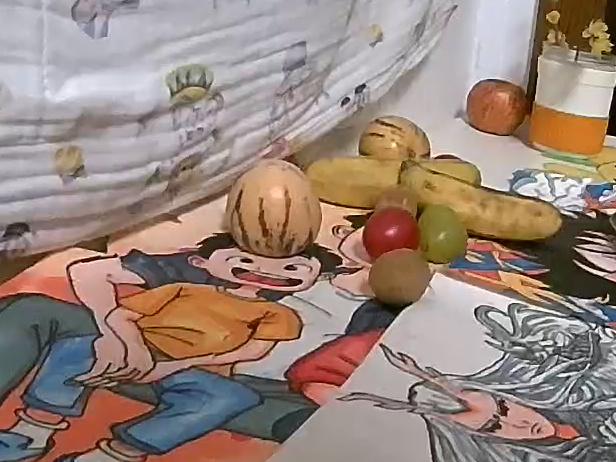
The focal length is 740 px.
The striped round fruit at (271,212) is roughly 4.8 cm across.
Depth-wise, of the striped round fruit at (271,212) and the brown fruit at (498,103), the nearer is the striped round fruit.
